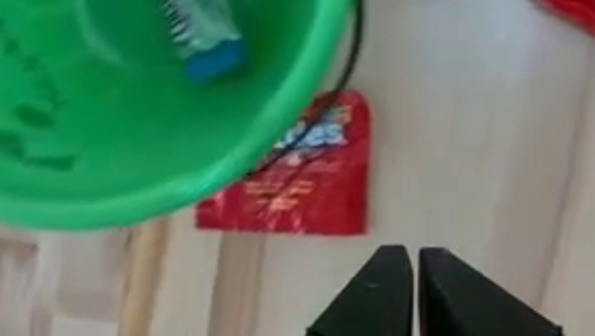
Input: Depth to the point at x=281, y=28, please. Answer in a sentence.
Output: The camera is separated from the point at x=281, y=28 by 0.293 m.
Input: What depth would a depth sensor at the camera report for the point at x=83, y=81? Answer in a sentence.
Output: From the lens, the point at x=83, y=81 is about 0.309 m away.
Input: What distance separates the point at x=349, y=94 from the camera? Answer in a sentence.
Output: The distance between the lens and the point at x=349, y=94 is 0.324 m.
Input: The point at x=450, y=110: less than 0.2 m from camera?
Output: No.
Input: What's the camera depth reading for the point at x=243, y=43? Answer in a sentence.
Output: The point at x=243, y=43 appears at a camera distance of 0.310 m.
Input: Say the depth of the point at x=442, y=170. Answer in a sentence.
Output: The point at x=442, y=170 appears at a camera distance of 0.333 m.
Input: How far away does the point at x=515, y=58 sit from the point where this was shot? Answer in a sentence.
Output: The distance from the camera to the point at x=515, y=58 is 0.323 m.
